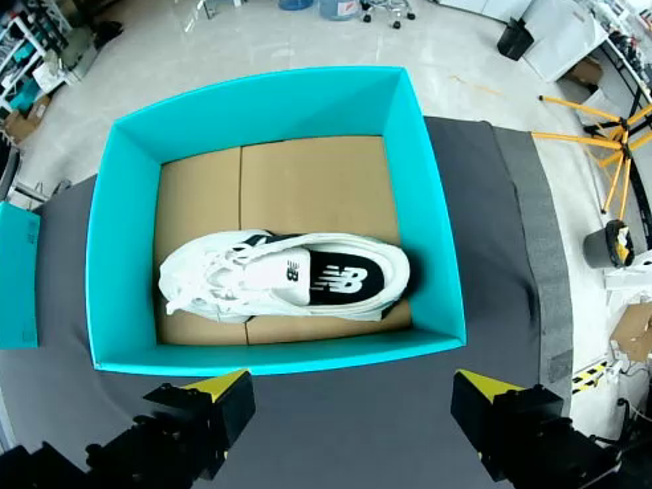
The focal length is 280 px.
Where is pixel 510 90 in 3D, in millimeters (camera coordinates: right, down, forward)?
(1203, -1100, 1378)

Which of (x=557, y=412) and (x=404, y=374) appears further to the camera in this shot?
(x=404, y=374)

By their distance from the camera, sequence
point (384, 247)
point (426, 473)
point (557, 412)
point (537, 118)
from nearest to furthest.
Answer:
1. point (557, 412)
2. point (384, 247)
3. point (426, 473)
4. point (537, 118)

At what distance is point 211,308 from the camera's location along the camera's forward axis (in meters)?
0.273

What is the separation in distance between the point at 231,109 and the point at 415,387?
42.8cm

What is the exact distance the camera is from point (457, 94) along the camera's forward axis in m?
1.338

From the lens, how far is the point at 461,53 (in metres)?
1.450

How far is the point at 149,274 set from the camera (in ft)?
1.121

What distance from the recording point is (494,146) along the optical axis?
397 mm

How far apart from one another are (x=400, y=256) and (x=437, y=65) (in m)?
1.755

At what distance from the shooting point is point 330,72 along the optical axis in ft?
0.869

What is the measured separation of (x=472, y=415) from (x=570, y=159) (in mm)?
2033

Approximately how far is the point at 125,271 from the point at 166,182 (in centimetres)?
16.0

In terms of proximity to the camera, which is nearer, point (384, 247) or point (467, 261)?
point (384, 247)

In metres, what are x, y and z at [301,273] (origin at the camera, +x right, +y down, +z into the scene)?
(-0.023, 0.027, 0.257)

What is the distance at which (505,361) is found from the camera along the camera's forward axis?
0.320 meters

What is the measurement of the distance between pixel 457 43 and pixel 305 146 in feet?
6.537

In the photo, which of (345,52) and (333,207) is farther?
(345,52)

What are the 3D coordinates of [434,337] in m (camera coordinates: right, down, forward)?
(0.098, 0.084, 0.229)

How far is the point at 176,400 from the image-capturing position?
64mm

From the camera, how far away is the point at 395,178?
35.6 centimetres

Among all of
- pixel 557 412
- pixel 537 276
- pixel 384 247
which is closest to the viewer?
pixel 557 412

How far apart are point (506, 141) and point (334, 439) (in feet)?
1.836
